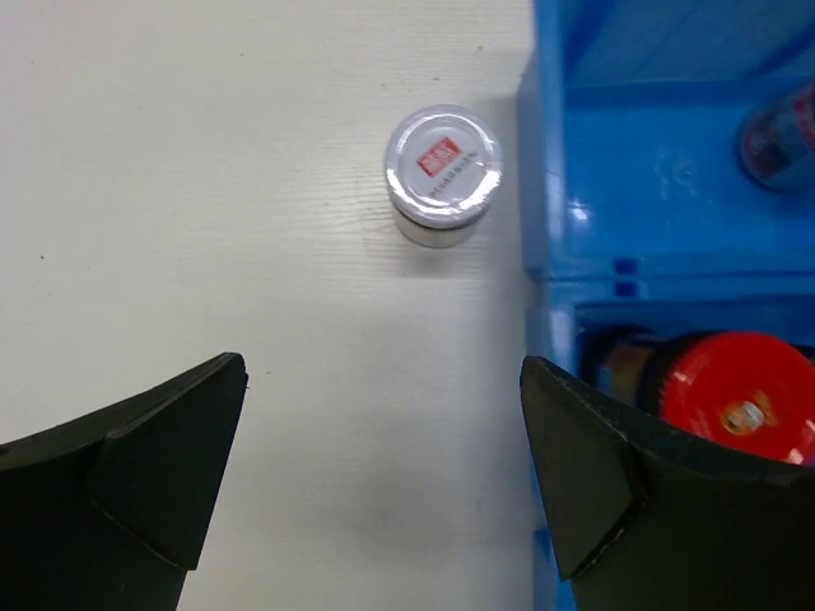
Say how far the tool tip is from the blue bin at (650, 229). Something like 26.7 cm.
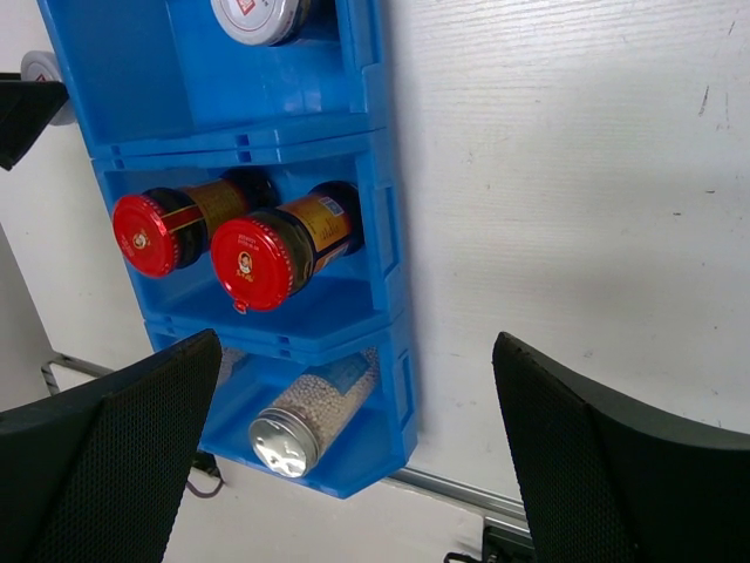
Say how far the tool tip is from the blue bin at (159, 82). Something like 38.9 cm.
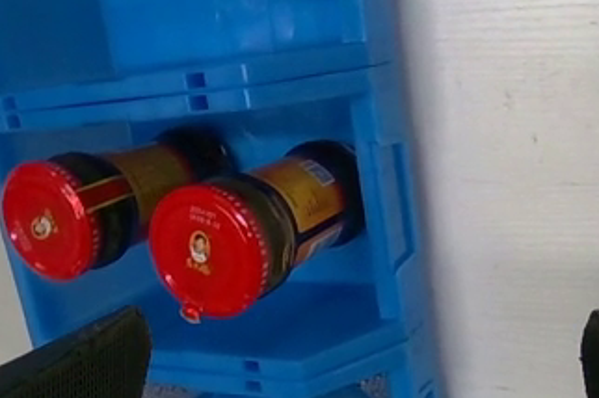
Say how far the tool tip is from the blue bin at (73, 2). Something like 42.3 cm.
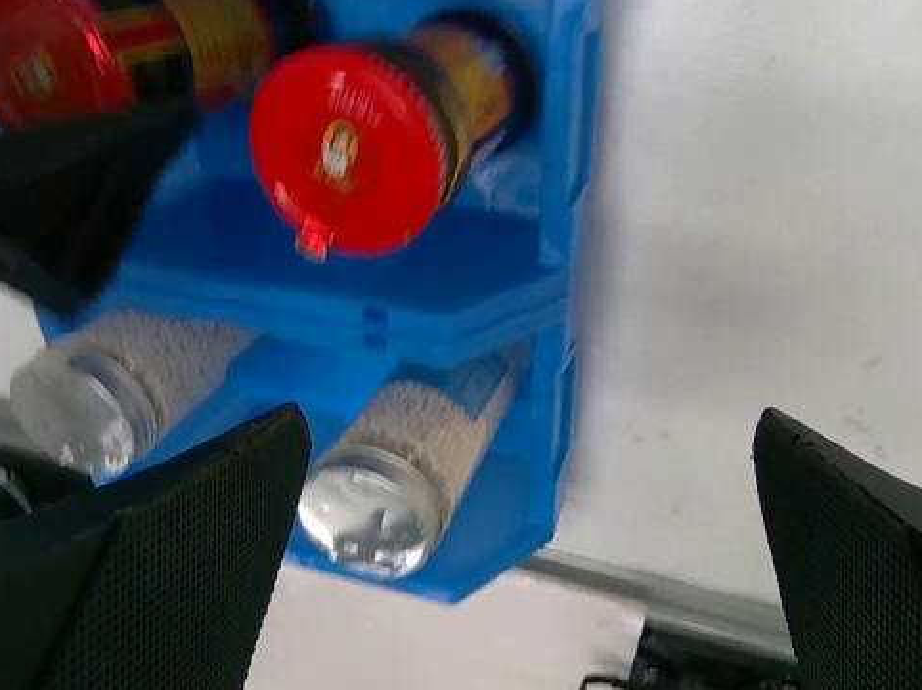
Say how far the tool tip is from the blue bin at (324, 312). Something like 17.8 cm.
